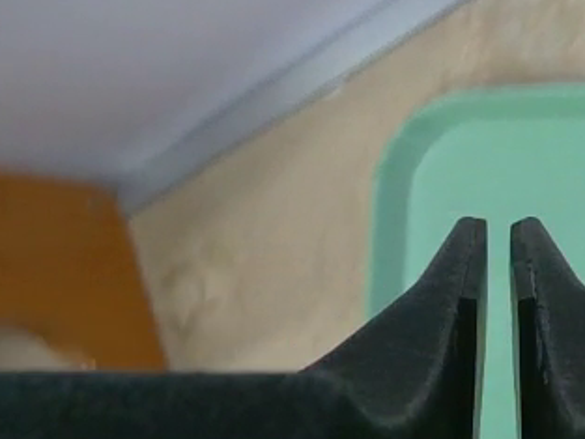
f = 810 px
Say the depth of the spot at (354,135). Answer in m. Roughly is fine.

About 0.39 m.

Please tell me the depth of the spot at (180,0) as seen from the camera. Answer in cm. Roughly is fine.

35 cm, roughly.

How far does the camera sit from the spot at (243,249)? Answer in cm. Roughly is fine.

Around 42 cm.

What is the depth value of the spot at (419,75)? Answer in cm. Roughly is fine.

The spot at (419,75) sits about 38 cm away.

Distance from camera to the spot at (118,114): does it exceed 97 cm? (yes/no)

no

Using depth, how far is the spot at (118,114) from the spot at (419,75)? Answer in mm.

Close to 147 mm.

